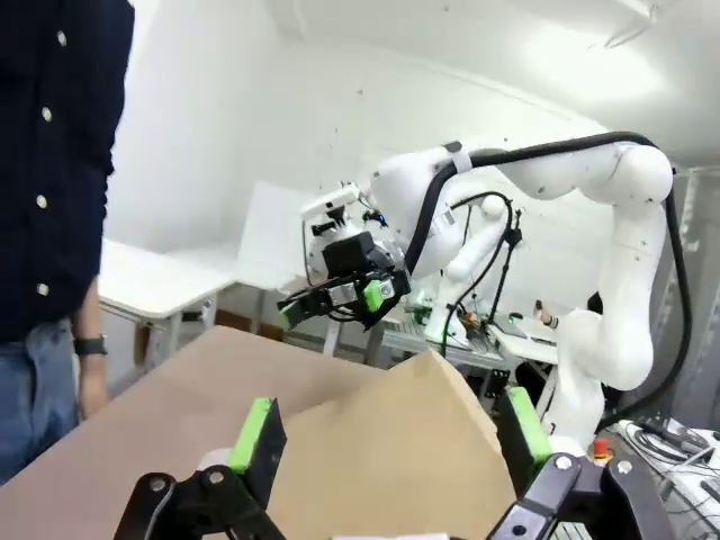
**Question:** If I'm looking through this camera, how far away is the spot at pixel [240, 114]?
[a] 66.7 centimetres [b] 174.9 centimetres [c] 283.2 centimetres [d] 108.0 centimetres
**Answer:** c

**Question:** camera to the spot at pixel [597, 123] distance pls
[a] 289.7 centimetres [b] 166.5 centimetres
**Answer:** a

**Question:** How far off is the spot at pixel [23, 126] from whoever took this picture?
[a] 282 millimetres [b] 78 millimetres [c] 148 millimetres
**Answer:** a

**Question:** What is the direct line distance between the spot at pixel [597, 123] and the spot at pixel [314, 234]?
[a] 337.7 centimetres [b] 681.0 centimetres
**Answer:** a

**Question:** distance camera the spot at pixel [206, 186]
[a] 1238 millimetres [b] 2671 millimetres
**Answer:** b

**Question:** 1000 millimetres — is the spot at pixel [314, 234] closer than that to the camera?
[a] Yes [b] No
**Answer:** a

